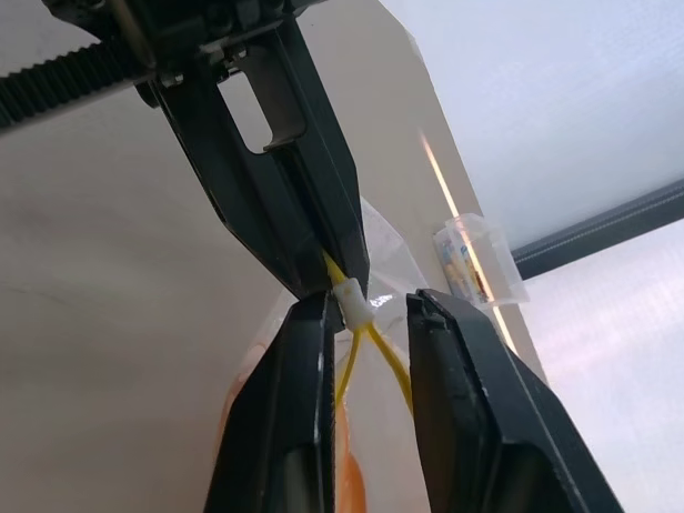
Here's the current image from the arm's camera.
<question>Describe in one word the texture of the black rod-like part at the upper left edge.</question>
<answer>Ridged</answer>
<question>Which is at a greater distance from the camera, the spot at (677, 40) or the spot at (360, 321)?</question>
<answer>the spot at (677, 40)</answer>
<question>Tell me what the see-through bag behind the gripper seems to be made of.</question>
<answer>It seems to be made of thin plastic.</answer>
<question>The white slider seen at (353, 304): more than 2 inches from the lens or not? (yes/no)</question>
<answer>yes</answer>
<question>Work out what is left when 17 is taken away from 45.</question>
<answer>Taking 17 away from 45 leaves 28.</answer>
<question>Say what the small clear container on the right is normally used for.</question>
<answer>Holding small items</answer>
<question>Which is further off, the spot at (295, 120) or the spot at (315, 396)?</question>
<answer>the spot at (295, 120)</answer>
